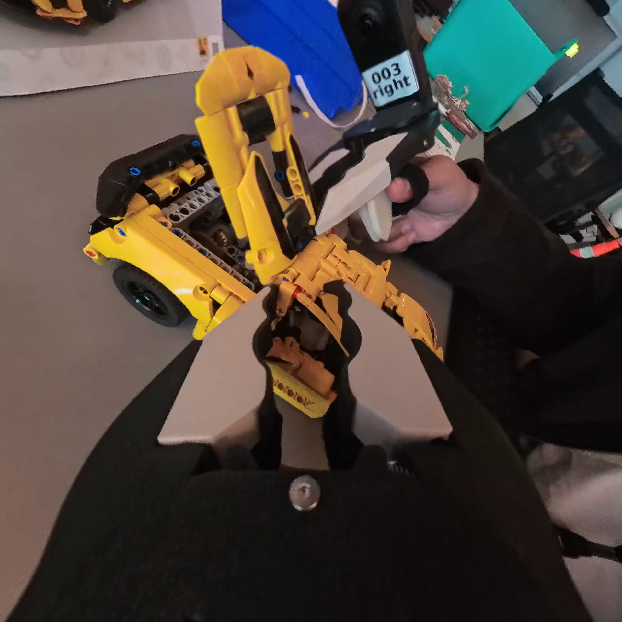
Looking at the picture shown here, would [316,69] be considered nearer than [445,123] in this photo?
Yes

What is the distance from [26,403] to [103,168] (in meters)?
0.163

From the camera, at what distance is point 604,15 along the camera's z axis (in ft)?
12.692

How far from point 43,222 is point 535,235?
1.387 ft

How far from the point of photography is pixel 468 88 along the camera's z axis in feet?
3.277

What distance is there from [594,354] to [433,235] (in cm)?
22.1

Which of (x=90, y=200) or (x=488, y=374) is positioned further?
(x=488, y=374)

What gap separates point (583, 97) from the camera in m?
0.927

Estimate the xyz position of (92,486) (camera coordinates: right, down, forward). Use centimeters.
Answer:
(-4.5, 3.6, 5.4)

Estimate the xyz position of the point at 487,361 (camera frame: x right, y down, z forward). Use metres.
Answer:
(0.203, 0.058, 0.301)

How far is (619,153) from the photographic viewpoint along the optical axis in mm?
842

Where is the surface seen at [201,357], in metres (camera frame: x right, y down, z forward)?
(-0.036, 0.015, 0.086)

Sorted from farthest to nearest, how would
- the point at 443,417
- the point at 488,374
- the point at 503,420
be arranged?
the point at 488,374 → the point at 503,420 → the point at 443,417

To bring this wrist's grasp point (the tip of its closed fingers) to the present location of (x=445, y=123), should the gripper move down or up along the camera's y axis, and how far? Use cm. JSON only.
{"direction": "up", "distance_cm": 56.8}

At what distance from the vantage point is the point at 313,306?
140mm

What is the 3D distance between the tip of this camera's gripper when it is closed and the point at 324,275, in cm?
1.0

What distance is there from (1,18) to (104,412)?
0.246m

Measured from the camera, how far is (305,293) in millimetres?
142

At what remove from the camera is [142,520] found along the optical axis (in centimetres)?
4.6

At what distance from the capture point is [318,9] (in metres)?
0.327

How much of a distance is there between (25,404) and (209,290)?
0.099m

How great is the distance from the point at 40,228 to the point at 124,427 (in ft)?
0.546

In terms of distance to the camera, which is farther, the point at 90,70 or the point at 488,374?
the point at 488,374

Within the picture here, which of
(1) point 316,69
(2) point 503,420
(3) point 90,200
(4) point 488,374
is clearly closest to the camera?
(3) point 90,200

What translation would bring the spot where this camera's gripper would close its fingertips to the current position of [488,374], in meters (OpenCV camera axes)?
(0.198, 0.085, 0.137)

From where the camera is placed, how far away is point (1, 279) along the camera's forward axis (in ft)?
0.450

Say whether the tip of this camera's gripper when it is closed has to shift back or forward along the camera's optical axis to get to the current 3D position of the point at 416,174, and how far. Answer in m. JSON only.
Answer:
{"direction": "forward", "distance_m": 0.045}
